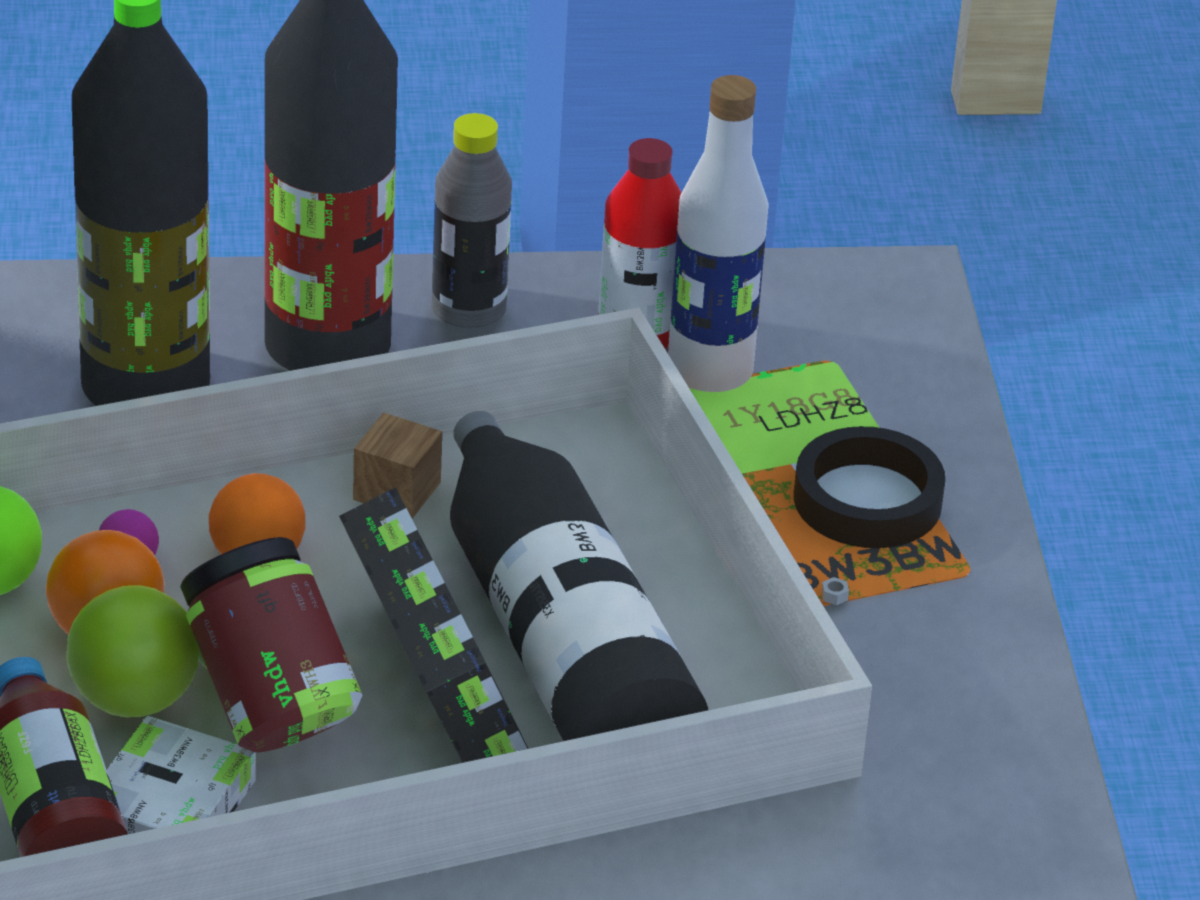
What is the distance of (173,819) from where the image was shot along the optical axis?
8.207 feet

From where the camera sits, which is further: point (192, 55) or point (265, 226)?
point (192, 55)

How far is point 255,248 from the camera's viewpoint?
14.522 feet

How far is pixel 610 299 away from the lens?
2.91 meters

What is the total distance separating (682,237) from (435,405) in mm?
201

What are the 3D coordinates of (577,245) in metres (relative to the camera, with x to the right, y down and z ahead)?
(-0.022, -0.199, 4.092)

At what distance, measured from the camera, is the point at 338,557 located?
2.74 metres

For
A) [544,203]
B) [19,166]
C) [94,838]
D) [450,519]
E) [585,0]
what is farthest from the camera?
[19,166]

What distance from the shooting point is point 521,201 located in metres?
4.44

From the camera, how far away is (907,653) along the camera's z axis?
269.7 centimetres

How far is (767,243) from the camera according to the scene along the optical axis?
13.491 feet

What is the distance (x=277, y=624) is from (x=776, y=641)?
0.35m

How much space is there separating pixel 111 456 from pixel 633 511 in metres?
0.34

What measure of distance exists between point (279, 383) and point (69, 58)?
2.00 metres

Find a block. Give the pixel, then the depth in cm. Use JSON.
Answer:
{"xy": [398, 461], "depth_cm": 275.0}

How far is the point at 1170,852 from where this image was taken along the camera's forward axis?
3.78 metres

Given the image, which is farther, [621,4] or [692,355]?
[621,4]

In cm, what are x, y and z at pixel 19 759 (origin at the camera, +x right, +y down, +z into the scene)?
(-33.9, 18.1, 246.2)
